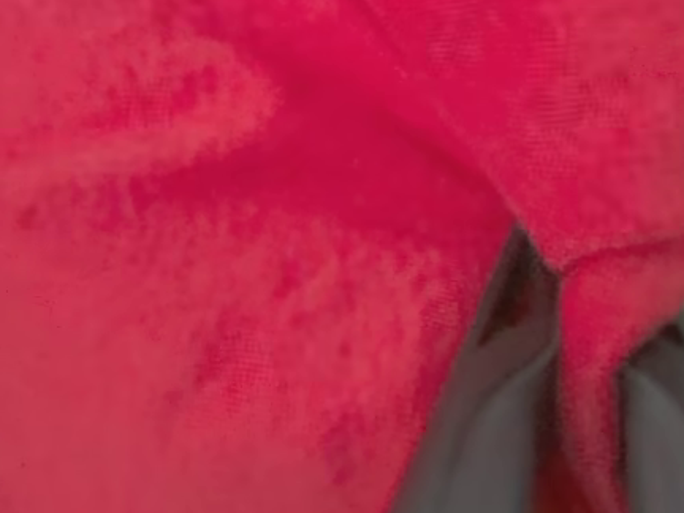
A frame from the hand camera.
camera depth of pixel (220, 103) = 12.7 centimeters.
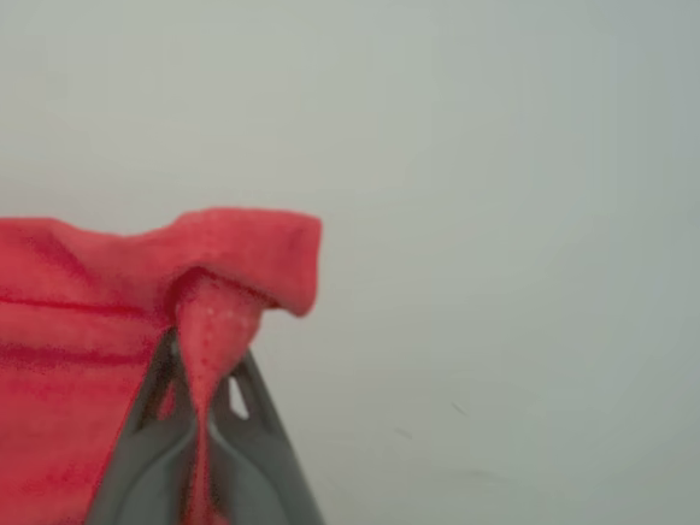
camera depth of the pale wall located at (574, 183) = 29.8 centimeters.
